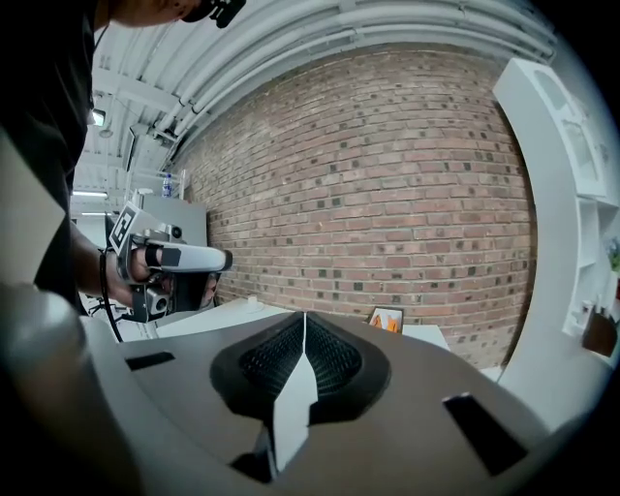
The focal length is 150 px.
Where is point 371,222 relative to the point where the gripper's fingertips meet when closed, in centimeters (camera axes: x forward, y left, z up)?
(52.3, -30.0, 14.7)

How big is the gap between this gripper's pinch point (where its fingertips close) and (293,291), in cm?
75.6

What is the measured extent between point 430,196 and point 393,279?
1.340 ft

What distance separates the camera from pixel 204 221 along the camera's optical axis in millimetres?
1054

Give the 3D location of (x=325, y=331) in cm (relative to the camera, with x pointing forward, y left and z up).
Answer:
(8.3, -1.2, -5.6)

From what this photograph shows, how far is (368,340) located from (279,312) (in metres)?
0.834

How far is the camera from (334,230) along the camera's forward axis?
2.317 ft

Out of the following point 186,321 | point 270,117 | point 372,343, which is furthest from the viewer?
point 270,117

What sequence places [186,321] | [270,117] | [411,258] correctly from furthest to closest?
[270,117]
[186,321]
[411,258]

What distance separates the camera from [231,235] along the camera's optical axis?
103.7cm

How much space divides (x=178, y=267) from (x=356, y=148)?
808mm

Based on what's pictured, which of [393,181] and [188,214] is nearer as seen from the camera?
[393,181]

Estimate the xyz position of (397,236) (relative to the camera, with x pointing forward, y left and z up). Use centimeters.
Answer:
(58.4, -39.9, 2.6)

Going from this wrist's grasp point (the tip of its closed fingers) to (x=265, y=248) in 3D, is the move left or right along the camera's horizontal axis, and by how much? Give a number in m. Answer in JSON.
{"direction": "left", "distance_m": 0.254}

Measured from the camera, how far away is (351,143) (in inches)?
25.30

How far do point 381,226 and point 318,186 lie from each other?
0.371 m

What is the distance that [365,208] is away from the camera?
638mm

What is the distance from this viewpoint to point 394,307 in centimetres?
59.4

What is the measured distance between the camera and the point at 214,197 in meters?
1.130

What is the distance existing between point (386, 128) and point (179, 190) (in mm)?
1964

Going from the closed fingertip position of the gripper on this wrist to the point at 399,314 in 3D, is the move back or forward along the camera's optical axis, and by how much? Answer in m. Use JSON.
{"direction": "forward", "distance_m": 0.406}

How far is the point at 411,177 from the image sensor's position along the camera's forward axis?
0.540 m

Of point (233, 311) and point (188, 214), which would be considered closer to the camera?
point (233, 311)

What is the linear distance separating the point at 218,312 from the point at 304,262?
0.628m

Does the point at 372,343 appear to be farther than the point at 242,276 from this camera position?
No

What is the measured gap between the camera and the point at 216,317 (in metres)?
0.711

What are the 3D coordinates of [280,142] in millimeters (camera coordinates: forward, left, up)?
(818, 172, 639)
